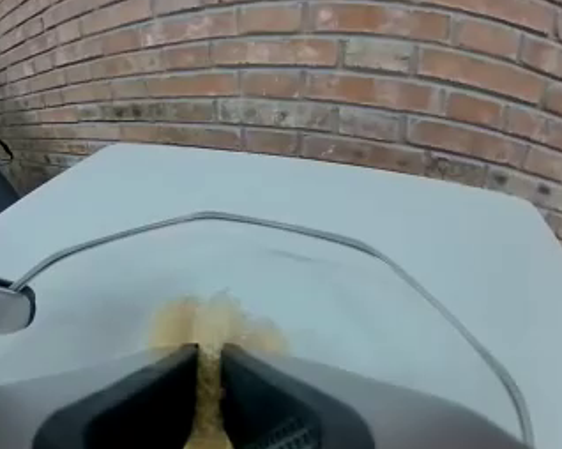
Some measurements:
Query: how far apart the spot at x=265, y=260 and the lid near x=384, y=285
[centimeters] Return JSON.
Result: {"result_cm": 11.5}
Query: How far does the camera sit from the spot at x=440, y=262, in centimeters? Return JSON.
Result: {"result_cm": 28.2}
Query: Tell me which of the lid near x=384, y=285 and the spot at x=317, y=326 sits nearer to the lens. Return JSON.
Result: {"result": "spot at x=317, y=326"}
Query: I'd like the distance from the camera to the spot at x=419, y=262. [centimeters] Return JSON.
Result: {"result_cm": 28.0}
Query: In terms of distance from the camera, does the spot at x=207, y=147 exceed the spot at x=265, y=260? Return JSON.
Result: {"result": true}
